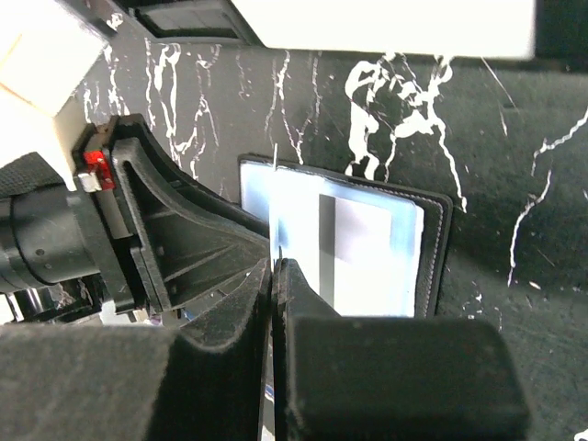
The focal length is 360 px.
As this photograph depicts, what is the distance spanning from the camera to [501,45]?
0.117 meters

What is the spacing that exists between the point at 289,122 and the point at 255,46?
55 mm

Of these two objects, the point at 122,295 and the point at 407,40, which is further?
the point at 122,295

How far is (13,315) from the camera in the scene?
16.52 inches

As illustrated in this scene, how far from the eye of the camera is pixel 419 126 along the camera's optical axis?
17.3cm

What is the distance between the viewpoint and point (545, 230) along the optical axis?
0.484 feet

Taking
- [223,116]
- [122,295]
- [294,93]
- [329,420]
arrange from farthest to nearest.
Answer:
1. [223,116]
2. [294,93]
3. [122,295]
4. [329,420]

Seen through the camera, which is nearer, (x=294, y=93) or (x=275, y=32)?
(x=275, y=32)

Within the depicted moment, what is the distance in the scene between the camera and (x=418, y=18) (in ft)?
0.399

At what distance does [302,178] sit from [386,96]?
0.071m

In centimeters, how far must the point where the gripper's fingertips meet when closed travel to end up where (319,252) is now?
8.0

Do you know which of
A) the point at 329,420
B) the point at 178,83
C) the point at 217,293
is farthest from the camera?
the point at 217,293

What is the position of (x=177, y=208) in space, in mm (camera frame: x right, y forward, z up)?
(-61, 189, 8)

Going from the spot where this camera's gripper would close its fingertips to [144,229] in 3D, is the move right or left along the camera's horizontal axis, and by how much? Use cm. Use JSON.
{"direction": "left", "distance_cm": 6.8}

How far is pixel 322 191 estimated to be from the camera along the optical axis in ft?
0.701

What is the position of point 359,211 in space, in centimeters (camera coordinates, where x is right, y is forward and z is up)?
(3.5, 19.7, 0.7)

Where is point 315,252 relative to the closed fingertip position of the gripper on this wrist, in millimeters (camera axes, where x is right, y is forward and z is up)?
(21, 79, -1)

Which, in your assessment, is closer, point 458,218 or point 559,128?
point 559,128

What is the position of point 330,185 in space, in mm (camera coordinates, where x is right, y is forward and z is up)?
(21, 211, 23)

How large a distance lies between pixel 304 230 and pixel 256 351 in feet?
0.459

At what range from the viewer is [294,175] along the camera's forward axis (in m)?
0.230

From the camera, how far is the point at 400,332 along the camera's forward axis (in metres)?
0.034

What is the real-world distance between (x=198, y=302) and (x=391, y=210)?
0.917ft

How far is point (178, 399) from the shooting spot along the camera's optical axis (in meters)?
0.039

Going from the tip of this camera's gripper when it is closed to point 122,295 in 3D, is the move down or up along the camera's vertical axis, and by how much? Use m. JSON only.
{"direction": "down", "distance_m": 0.022}

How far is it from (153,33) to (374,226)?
0.195m

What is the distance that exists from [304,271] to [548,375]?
5.49 inches
